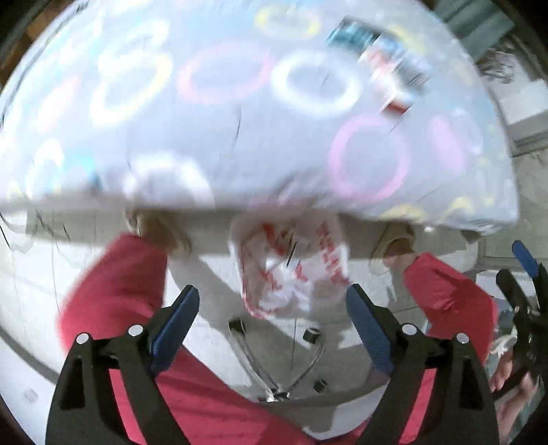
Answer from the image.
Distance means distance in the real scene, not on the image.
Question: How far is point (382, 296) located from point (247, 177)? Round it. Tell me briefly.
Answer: The Euclidean distance from point (382, 296) to point (247, 177) measures 73 cm.

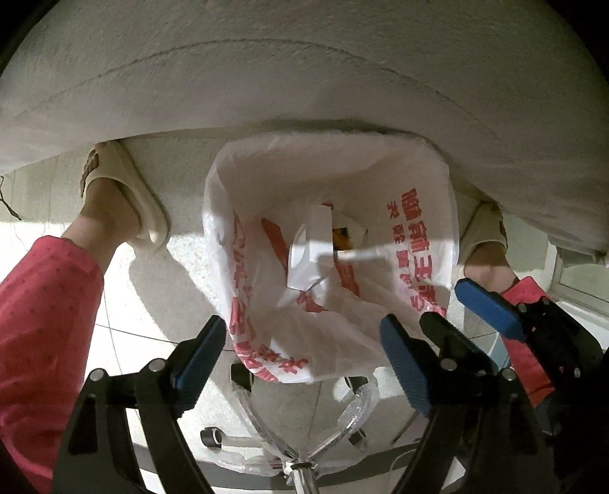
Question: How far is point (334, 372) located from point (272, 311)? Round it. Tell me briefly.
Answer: The Euclidean distance from point (334, 372) to point (272, 311) measures 12 cm.

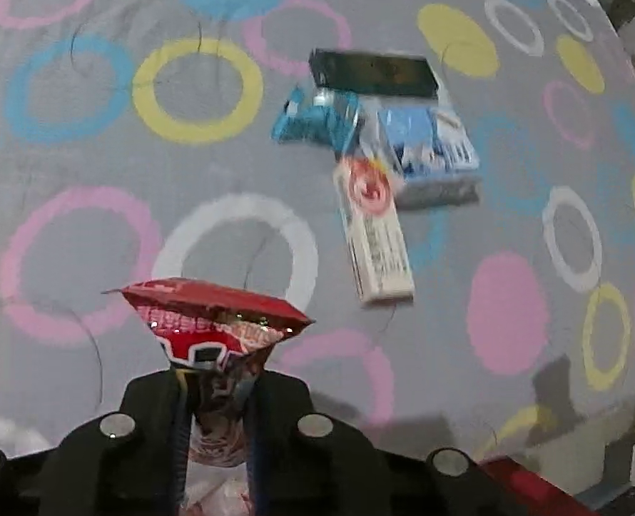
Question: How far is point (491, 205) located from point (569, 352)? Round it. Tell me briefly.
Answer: The Euclidean distance from point (491, 205) to point (569, 352) measures 16 cm.

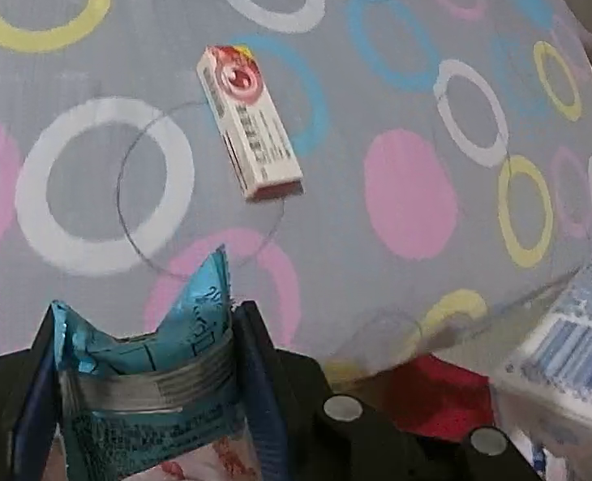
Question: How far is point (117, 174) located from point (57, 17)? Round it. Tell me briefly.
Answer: The Euclidean distance from point (117, 174) to point (57, 17) measures 12 cm.

